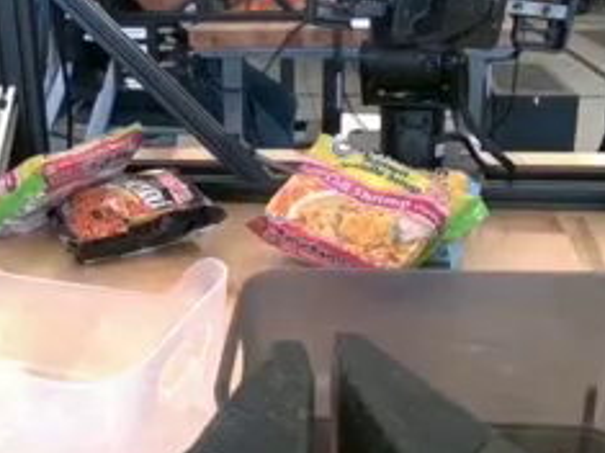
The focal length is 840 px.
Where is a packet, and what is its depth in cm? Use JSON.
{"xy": [135, 212], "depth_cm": 65.0}
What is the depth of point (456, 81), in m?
0.668
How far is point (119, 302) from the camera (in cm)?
56.6
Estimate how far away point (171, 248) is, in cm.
66.2
